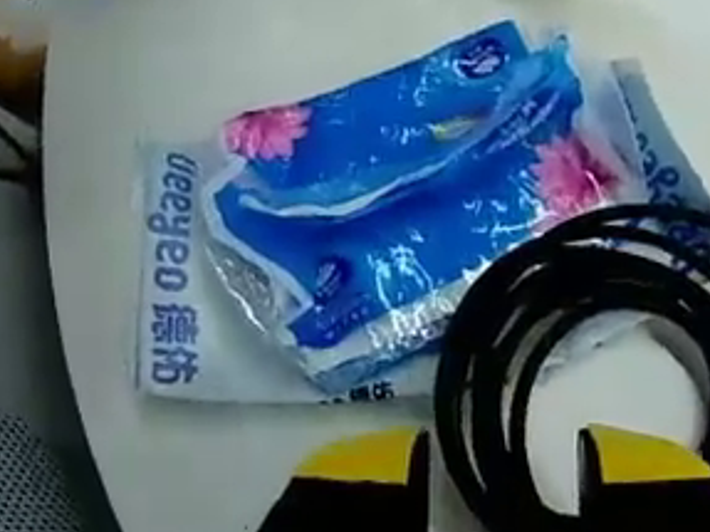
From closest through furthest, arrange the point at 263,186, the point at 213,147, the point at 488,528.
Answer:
1. the point at 488,528
2. the point at 263,186
3. the point at 213,147

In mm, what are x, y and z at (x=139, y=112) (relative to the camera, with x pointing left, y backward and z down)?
(118, -253, -75)

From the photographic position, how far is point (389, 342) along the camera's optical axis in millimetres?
153

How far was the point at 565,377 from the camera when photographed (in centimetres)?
15.3

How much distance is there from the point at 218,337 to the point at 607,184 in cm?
14.4

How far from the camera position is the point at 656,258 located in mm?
150

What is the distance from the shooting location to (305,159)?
0.19 m

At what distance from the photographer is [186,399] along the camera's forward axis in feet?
0.57

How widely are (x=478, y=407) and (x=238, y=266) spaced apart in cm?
8.0

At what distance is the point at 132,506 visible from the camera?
0.517ft

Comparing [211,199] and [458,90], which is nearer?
[211,199]

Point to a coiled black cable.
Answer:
[627, 288]

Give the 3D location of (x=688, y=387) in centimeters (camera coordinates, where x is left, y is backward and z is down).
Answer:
(-10.5, -14.1, 4.3)

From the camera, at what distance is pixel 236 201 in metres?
0.16

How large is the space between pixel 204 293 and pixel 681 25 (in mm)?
273

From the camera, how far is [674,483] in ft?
0.23

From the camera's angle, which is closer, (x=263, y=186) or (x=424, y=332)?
(x=424, y=332)

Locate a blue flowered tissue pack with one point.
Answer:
[392, 201]

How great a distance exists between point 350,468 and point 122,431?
114mm
